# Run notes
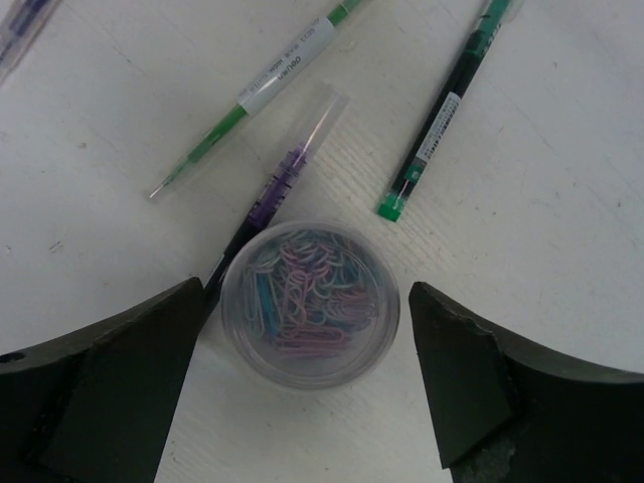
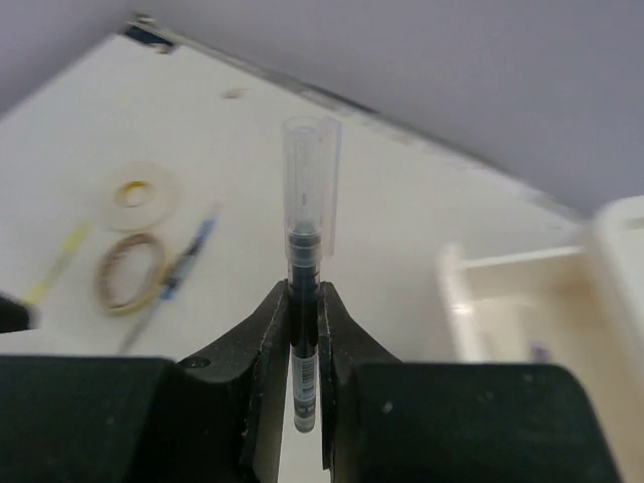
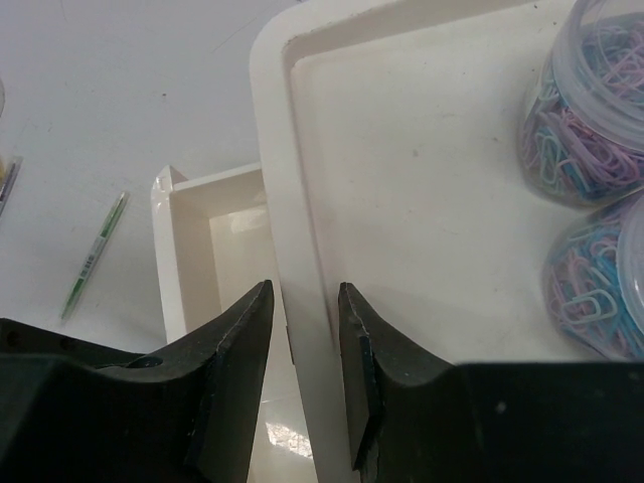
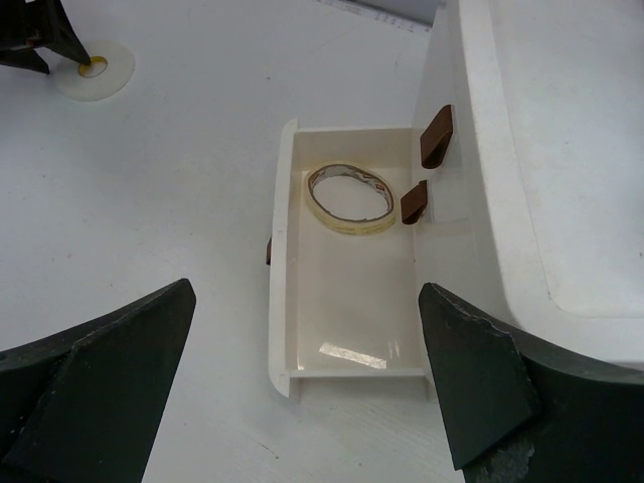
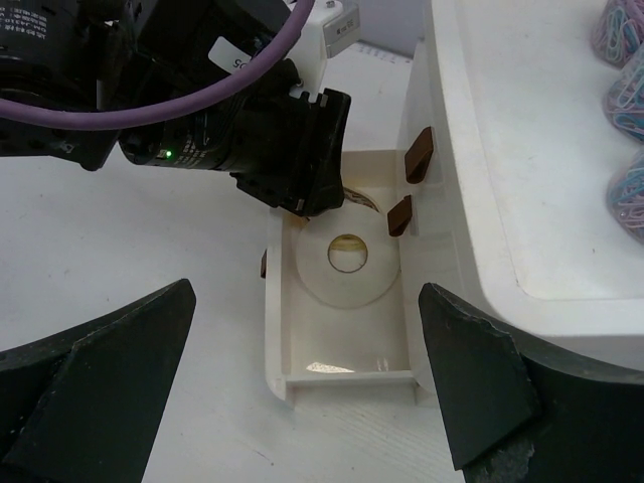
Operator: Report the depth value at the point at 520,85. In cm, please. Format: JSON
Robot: {"estimate_cm": 23.3}
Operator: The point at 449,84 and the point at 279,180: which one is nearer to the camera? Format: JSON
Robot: {"estimate": "point at 449,84"}
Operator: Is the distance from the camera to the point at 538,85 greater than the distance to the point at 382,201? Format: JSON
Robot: {"estimate": false}
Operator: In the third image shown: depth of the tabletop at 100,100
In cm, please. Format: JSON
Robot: {"estimate_cm": 45.2}
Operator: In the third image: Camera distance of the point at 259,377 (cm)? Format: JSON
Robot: {"estimate_cm": 11.9}
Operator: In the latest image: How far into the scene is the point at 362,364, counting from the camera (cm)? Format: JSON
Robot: {"estimate_cm": 39.2}
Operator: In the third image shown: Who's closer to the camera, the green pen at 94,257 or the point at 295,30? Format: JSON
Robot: {"estimate": "point at 295,30"}
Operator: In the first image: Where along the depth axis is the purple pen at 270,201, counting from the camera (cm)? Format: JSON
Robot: {"estimate_cm": 16.8}
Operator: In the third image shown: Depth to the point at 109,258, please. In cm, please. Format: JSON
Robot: {"estimate_cm": 41.7}
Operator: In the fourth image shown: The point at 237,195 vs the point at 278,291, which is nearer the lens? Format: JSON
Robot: {"estimate": "point at 278,291"}
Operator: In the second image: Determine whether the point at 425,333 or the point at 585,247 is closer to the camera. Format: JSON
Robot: {"estimate": "point at 585,247"}
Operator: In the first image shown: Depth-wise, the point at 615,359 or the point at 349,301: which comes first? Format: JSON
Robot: {"estimate": "point at 349,301"}
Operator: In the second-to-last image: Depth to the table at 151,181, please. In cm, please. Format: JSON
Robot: {"estimate_cm": 47.3}
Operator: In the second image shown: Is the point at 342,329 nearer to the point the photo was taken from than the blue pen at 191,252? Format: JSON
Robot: {"estimate": true}
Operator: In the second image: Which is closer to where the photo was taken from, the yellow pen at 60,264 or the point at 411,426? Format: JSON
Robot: {"estimate": "point at 411,426"}
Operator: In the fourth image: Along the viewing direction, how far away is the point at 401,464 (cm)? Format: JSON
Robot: {"estimate_cm": 33.7}
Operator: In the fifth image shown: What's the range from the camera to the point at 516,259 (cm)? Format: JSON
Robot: {"estimate_cm": 17.9}
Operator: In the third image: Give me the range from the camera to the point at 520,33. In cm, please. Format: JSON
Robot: {"estimate_cm": 16.4}
